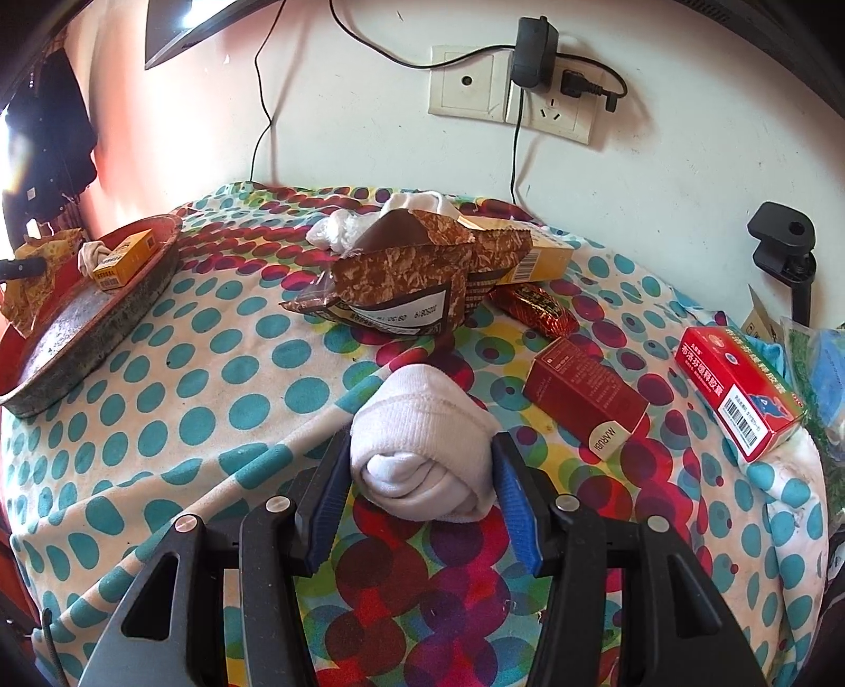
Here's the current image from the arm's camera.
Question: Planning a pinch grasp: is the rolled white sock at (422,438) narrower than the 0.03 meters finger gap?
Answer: No.

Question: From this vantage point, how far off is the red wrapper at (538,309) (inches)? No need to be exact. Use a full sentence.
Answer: The estimated depth of the red wrapper at (538,309) from the camera is 8 inches.

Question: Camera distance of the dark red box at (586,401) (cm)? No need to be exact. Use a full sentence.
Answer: Looking through the camera, the dark red box at (586,401) is about 14 centimeters away.

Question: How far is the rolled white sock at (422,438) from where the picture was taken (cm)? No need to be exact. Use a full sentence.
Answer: Measured from the camera, the rolled white sock at (422,438) is 9 centimeters away.

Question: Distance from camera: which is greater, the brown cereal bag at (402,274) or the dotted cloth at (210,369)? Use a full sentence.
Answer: In this photo, of the brown cereal bag at (402,274) and the dotted cloth at (210,369), the more distant one is the dotted cloth.

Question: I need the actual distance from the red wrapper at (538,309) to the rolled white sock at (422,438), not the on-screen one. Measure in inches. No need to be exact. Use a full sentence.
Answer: The segment joining the red wrapper at (538,309) and the rolled white sock at (422,438) has a length of 6 inches.

